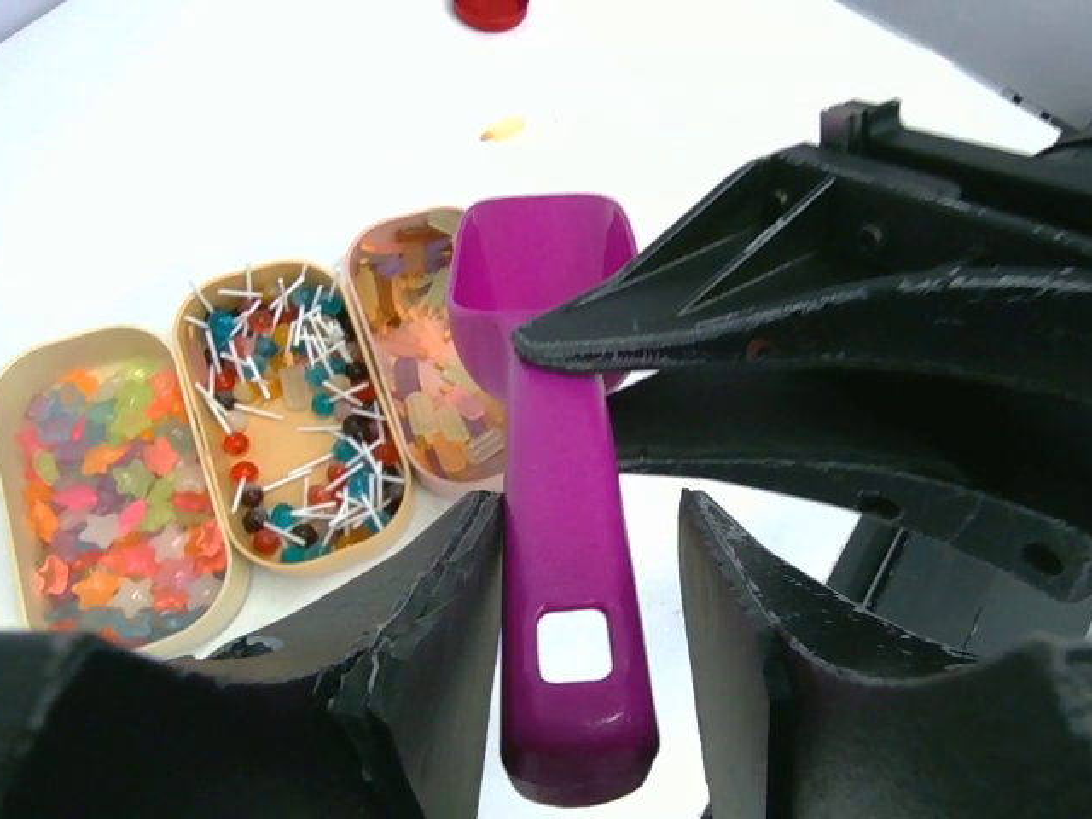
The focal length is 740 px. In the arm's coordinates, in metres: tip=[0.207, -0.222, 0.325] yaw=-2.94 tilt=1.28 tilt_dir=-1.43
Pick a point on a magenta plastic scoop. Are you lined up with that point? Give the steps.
Magenta plastic scoop: at (543, 246)
Going straight down, the gripper lands at: (592, 508)
Gap right in the image ≈ -0.007 m
Gap up in the image ≈ 0.102 m
Image right, in the arm's axes = (cos(yaw), sin(yaw)) = (cos(-2.94), sin(-2.94)) = (-0.980, -0.200)
Image up, in the arm's axes = (-sin(yaw), cos(yaw)) = (0.200, -0.980)
Move = gap right · image right + gap up · image up = -0.007 · (-0.980, -0.200) + 0.102 · (0.200, -0.980) = (0.027, -0.099) m
Target = tip + move = (0.207, -0.222) + (0.027, -0.099) = (0.234, -0.321) m
Distance to move = √(0.027² + (-0.099)²) = 0.103 m
Lined up (within 0.02 m)? 0.103 ≥ 0.02, so no
